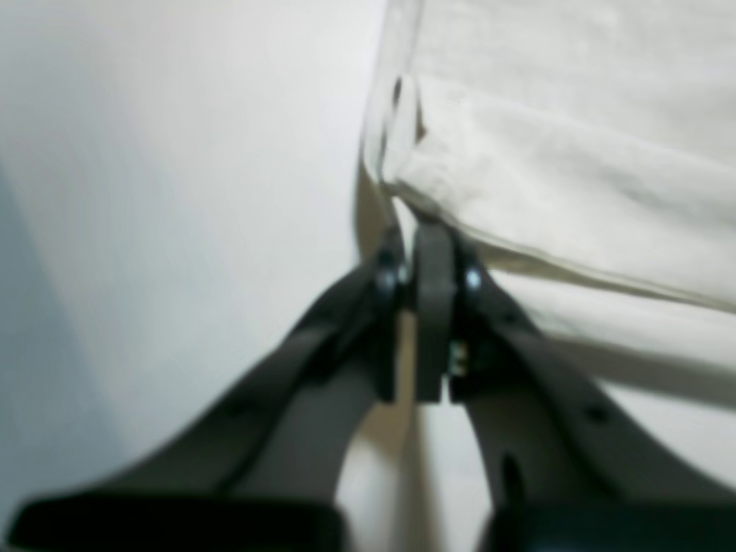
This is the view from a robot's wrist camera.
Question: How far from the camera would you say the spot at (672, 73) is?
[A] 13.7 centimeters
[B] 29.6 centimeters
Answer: [A]

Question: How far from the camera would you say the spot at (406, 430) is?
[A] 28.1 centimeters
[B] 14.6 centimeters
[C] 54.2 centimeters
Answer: [B]

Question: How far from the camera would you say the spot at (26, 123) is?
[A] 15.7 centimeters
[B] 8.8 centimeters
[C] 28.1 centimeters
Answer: [A]

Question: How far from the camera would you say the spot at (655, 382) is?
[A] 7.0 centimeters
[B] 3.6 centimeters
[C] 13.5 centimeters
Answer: [C]

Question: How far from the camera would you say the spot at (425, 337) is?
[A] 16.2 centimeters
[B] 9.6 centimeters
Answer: [B]

